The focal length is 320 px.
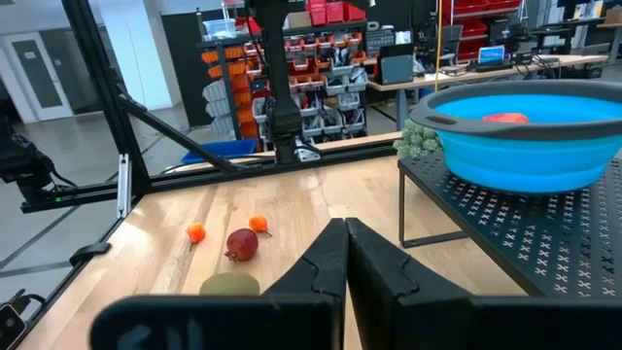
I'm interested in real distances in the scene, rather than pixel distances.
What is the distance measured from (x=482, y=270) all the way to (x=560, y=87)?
23.8cm

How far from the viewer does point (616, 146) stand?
0.815 feet

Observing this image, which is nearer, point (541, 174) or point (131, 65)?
point (541, 174)

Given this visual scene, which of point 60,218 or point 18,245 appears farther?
point 60,218

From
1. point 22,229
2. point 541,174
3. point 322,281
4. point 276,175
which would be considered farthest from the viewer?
point 22,229

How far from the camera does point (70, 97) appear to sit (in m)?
4.976

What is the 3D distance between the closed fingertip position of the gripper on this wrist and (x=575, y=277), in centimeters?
18.9

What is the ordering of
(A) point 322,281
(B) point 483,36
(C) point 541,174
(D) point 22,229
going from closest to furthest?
(A) point 322,281
(C) point 541,174
(D) point 22,229
(B) point 483,36

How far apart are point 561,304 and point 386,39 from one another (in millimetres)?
4290

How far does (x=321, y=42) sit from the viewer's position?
2.225m

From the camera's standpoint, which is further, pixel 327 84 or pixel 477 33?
pixel 477 33

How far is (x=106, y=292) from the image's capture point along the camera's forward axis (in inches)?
17.63

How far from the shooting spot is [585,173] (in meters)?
0.268

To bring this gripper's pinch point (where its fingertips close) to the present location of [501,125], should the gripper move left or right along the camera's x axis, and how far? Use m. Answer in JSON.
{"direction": "right", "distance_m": 0.137}

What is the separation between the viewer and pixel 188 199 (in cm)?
70.8

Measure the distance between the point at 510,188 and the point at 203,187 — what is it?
0.661m

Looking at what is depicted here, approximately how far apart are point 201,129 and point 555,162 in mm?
4586

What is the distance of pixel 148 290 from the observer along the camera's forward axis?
0.442 metres

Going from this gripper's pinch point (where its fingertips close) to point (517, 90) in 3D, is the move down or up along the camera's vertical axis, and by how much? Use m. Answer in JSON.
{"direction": "up", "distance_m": 0.127}

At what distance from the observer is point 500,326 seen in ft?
0.112

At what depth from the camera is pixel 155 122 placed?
2.325 ft

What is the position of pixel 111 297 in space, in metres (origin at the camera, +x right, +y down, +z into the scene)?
(-0.284, 0.170, 0.436)

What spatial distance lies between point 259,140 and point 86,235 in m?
1.509

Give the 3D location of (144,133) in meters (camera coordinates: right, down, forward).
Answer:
(-2.397, -0.621, 4.426)

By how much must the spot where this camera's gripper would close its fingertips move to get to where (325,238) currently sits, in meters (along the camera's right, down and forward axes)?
(-0.007, -0.002, -0.023)

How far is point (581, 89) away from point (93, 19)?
0.827m

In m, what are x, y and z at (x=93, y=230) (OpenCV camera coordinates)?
(-1.705, 0.418, 2.411)
